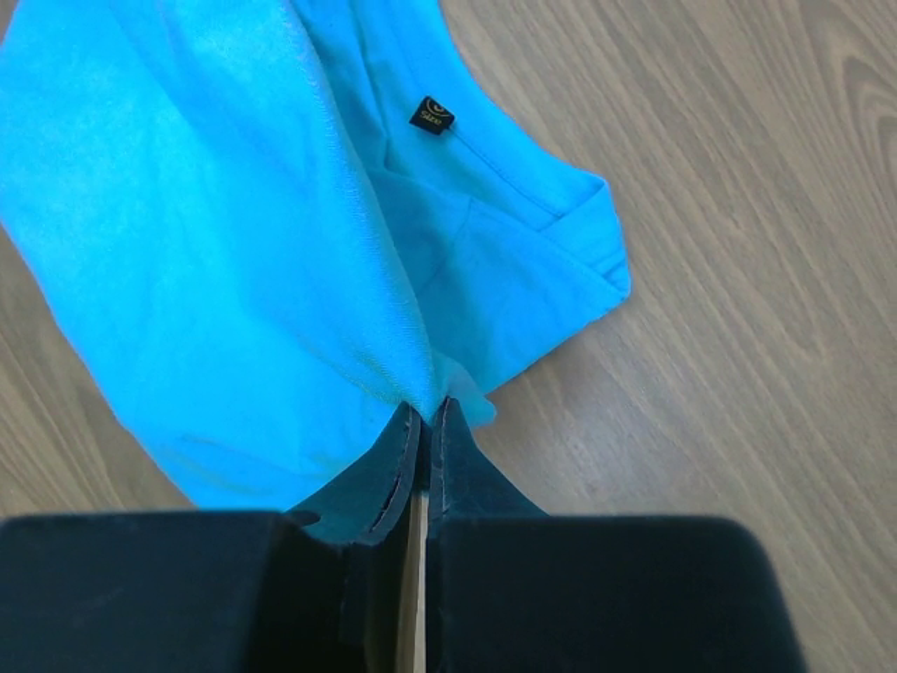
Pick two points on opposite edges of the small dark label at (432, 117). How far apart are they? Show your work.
Actual span ≈ 1.5 cm
Opposite edges: (418, 108), (447, 128)
Span in the image = √((447 − 418)² + (128 − 108)²) = 35 px
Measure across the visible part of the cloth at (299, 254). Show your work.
Actual span ≈ 28.6 cm
Opposite edges: (21, 254), (624, 254)
Span in the image = 624 − 21 = 603 px
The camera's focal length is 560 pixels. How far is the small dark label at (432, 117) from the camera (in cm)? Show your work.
Distance from the camera = focal length × actual span ÷ span in the image = 560 × 1.5 ÷ 35 = 24.0 cm
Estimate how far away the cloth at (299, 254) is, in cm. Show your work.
Distance from the camera = focal length × actual span ÷ span in the image = 560 × 28.6 ÷ 603 = 26.6 cm
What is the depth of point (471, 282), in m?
0.252
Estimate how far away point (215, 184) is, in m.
0.247
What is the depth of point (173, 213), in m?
0.258
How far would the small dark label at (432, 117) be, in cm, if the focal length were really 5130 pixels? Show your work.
Distance from the camera = focal length × actual span ÷ span in the image = 5130 × 1.5 ÷ 35 = 219.9 cm
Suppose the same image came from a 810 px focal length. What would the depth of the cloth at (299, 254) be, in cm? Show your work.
Distance from the camera = focal length × actual span ÷ span in the image = 810 × 28.6 ÷ 603 = 38.4 cm
